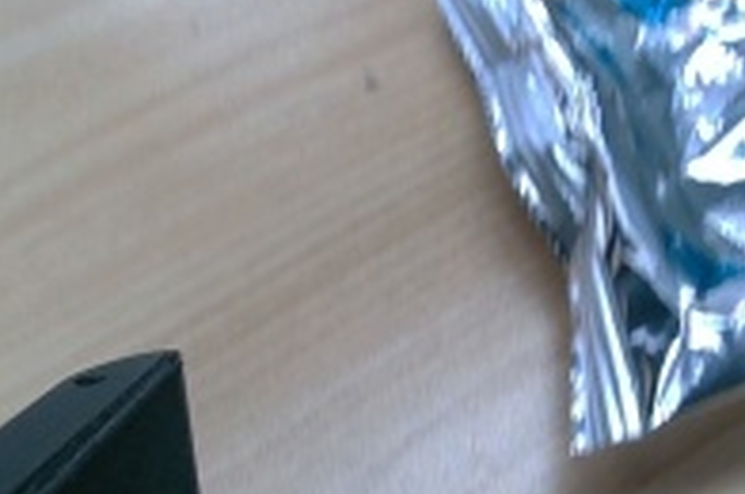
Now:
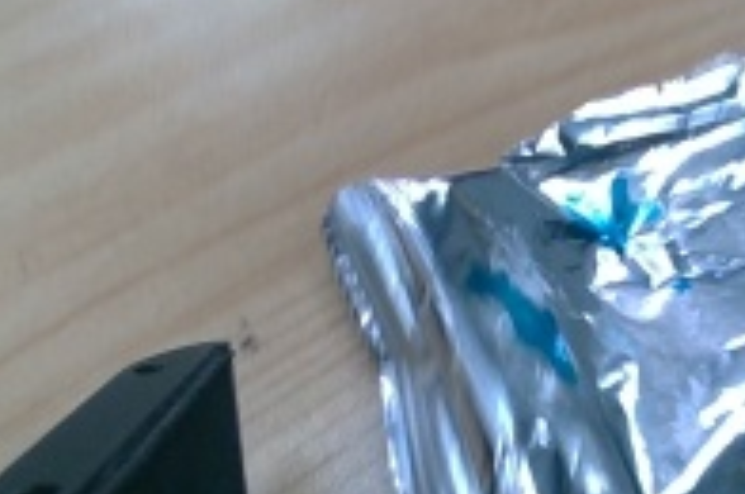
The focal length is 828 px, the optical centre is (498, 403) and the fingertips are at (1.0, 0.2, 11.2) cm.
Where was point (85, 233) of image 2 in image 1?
[239, 9]
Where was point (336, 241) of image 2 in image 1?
[447, 0]
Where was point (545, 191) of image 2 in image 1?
out of view
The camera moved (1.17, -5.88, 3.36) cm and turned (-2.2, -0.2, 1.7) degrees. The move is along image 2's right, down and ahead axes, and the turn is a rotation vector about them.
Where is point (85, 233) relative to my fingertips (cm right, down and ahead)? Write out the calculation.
Same point in image 1: (239, 9)
Lens distortion: small
Without the rotation = (239, 9) rotated by (2.2, 0.2, -1.7) degrees = (225, -22)
Disparity in y = -22 - 233 = -255 px
Pixels from centre = -22 - 403 = -425 px
Depth = (focal length * move down - pixels from centre * move ahead) / disparity = (828 * (-5.88) - (-425) * 3.36) / (-255) = (-4868.64 - (-1428)) / (-255) = -3440.64 / (-255) = 13.5 cm
Right of the camera = (x - centre x) * depth / focal length = (85 - 498) * 13.5 / 828 = -6.7 cm
Down from the camera = (y - centre y) * depth / focal length = (233 - 403) * 13.5 / 828 = -2.8 cm
Offset = (right, down, depth) - fingertips = (-6.7, -2.8, 13.5) - (1.0, 0.2, 11.2) = (-7.7, -3.0, 2.3) cm
Would closing now pinch that exact spot? no
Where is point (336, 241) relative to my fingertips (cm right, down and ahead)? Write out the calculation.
Same point in image 1: (447, 0)
Lens distortion: small
Without the rotation = (447, 0) rotated by (2.2, 0.2, -1.7) degrees = (436, -38)
Disparity in y = -38 - 241 = -279 px
Pixels from centre = -38 - 403 = -441 px
Depth = (focal length * move down - pixels from centre * move ahead) / disparity = (828 * (-5.88) - (-441) * 3.36) / (-279) = (-4868.64 - (-1481.76)) / (-279) = -3386.88 / (-279) = 12.1 cm
Right of the camera = (x - centre x) * depth / focal length = (336 - 498) * 12.1 / 828 = -2.4 cm
Down from the camera = (y - centre y) * depth / focal length = (241 - 403) * 12.1 / 828 = -2.4 cm
Offset = (right, down, depth) - fingertips = (-2.4, -2.4, 12.1) - (1.0, 0.2, 11.2) = (-3.4, -2.6, 0.9) cm
Would closing now pinch that exact spot? no
